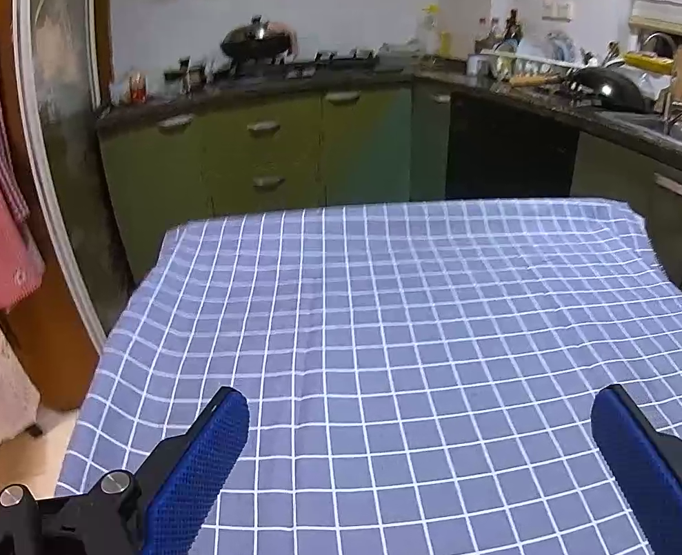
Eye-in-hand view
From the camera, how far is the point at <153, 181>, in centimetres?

148.8

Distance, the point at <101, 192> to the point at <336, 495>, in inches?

60.6

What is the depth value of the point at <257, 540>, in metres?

0.225

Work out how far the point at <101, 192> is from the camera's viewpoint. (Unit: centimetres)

140.1

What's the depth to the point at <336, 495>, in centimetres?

25.0

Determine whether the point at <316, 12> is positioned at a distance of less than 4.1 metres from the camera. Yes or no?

yes

